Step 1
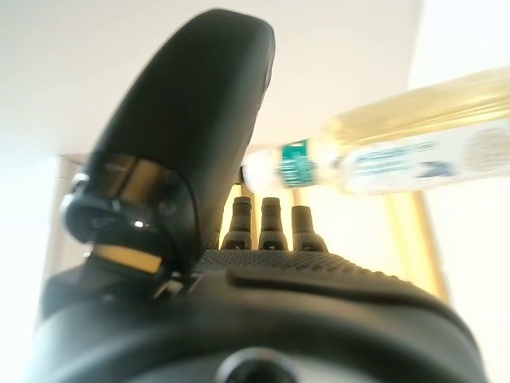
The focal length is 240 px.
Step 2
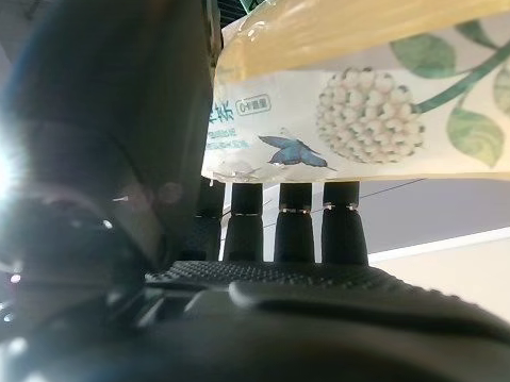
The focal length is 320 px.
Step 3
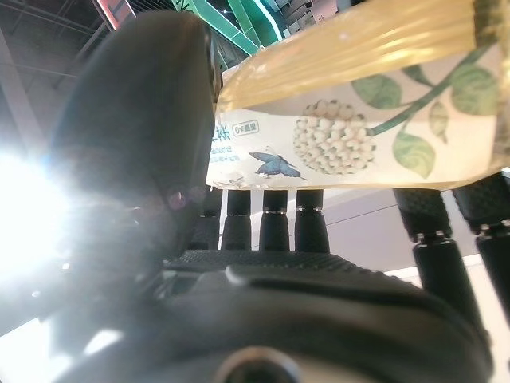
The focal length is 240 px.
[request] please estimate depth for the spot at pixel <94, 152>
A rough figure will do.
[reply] 2 inches
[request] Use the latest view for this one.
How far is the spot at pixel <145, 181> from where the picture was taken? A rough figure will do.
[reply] 2 inches
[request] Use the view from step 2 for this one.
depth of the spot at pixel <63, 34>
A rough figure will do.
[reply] 2 inches
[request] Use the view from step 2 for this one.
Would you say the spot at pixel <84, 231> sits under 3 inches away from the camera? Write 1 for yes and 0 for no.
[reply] 1
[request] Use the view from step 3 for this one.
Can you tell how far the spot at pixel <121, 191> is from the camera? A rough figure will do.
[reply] 2 inches
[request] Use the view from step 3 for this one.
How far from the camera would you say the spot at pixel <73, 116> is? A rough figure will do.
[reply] 2 inches
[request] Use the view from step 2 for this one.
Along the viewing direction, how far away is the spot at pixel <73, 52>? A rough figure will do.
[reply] 2 inches
